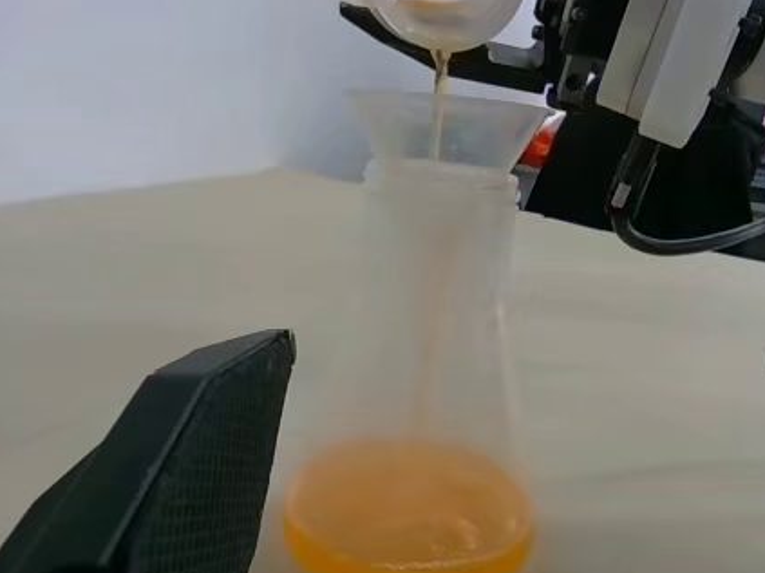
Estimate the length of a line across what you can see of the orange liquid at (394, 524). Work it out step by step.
Physical span ≈ 8.5 cm
Endpoints: (284, 521), (532, 529)
Span in pixels = √((532 - 284)² + (529 - 521)²) = 248 px
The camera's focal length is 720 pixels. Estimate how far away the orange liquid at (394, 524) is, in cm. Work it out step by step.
Depth = focal length × physical span / span in pixels = 720 × 8.5 / 248 = 24.7 cm
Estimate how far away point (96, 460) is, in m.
0.064
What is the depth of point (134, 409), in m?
0.070
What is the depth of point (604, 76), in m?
0.206
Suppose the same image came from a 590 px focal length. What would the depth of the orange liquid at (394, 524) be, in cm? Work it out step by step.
Depth = focal length × physical span / span in pixels = 590 × 8.5 / 248 = 20.2 cm
